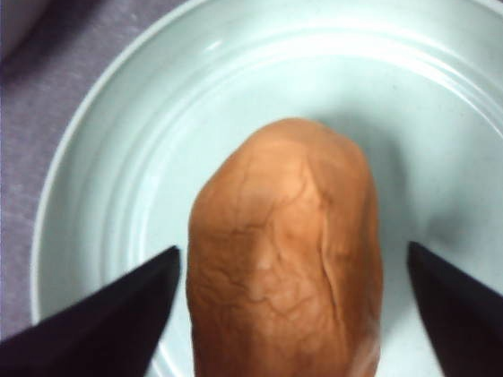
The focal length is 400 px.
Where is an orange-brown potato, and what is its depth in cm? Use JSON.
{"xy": [285, 267], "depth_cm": 9.1}
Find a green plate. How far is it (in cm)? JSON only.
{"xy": [449, 86], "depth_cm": 14.1}
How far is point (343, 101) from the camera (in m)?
0.15
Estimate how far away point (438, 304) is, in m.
0.10
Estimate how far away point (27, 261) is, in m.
0.18
